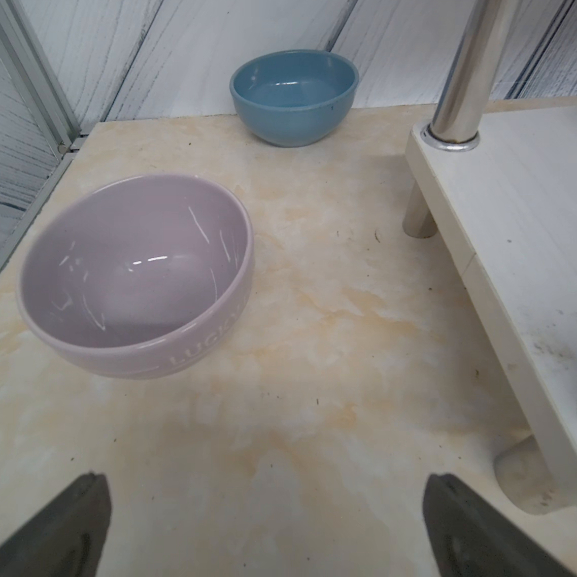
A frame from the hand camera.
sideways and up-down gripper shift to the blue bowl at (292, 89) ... 2 inches to the right, 4 inches up
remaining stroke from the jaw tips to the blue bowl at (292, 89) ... 13 inches
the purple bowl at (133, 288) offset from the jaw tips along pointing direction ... 5 inches
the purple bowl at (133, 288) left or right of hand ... left
